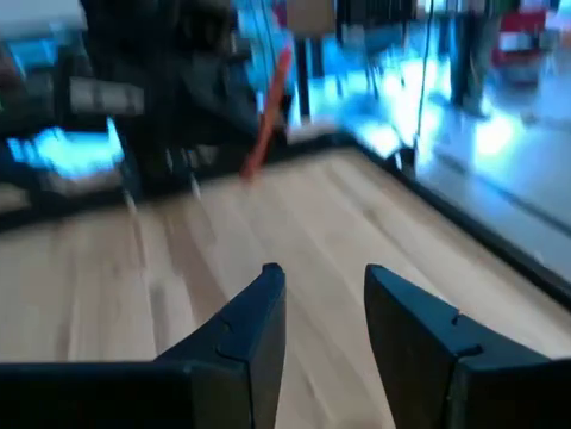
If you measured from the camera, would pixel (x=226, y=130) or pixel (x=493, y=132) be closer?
Between pixel (x=226, y=130) and pixel (x=493, y=132), the lens is nearest to pixel (x=226, y=130).

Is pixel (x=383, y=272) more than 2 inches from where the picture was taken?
yes

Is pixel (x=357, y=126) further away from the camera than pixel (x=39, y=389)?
yes

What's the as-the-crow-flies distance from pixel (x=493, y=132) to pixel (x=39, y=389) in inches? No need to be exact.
distance from pixel (x=493, y=132) to pixel (x=39, y=389) is roughly 127 inches

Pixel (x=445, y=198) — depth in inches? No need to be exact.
From where the picture was taken, pixel (x=445, y=198) is about 22 inches away.

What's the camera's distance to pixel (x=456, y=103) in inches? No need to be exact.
Along the camera's viewing axis, pixel (x=456, y=103) is 130 inches out.

